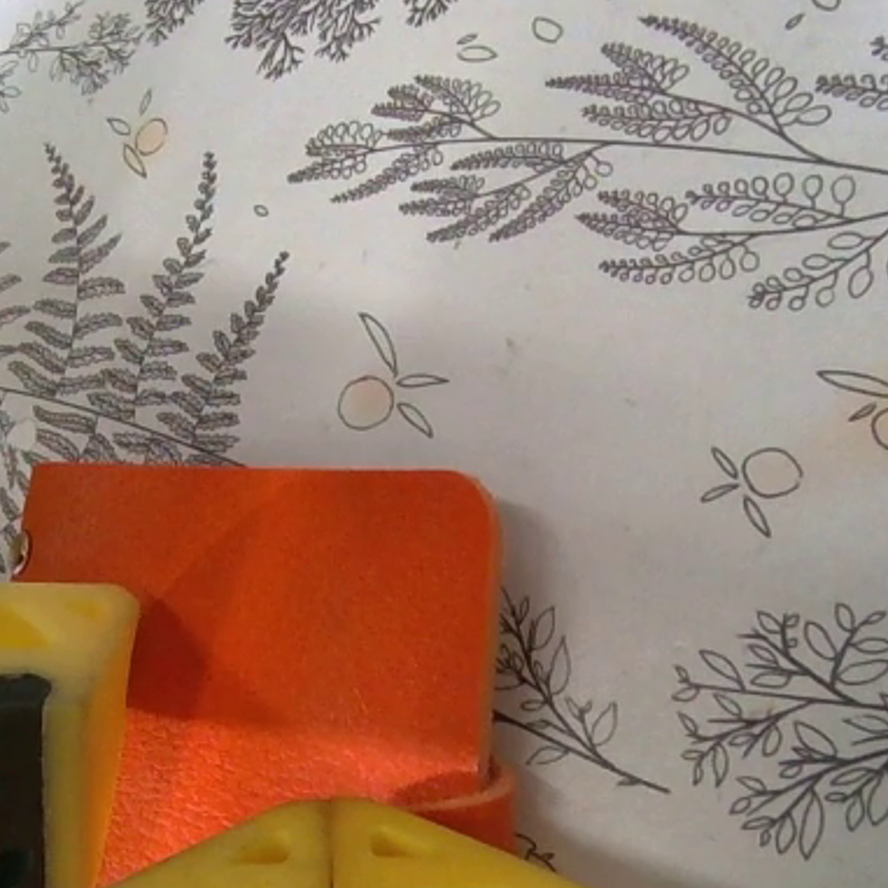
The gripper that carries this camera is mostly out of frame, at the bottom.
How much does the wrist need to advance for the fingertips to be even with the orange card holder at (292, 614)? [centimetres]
2.5
